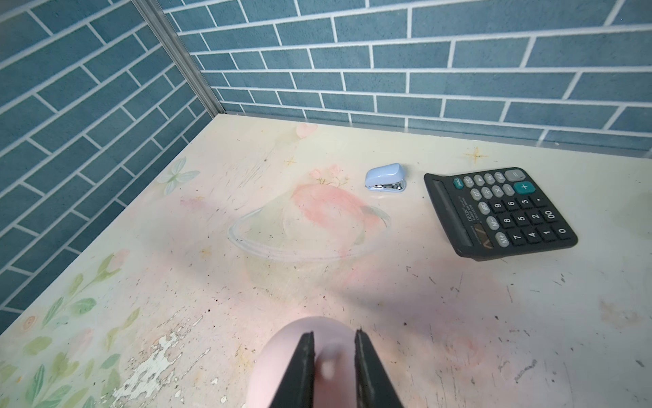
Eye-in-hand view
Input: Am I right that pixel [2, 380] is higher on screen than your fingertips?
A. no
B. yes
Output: A. no
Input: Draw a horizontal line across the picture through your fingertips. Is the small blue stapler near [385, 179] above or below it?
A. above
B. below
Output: A. above
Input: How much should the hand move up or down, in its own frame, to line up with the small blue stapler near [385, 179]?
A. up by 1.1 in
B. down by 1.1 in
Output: B. down by 1.1 in
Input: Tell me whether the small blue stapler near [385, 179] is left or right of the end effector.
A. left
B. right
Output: B. right
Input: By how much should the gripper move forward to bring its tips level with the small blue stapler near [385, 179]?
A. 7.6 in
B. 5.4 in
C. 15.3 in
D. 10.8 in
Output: D. 10.8 in
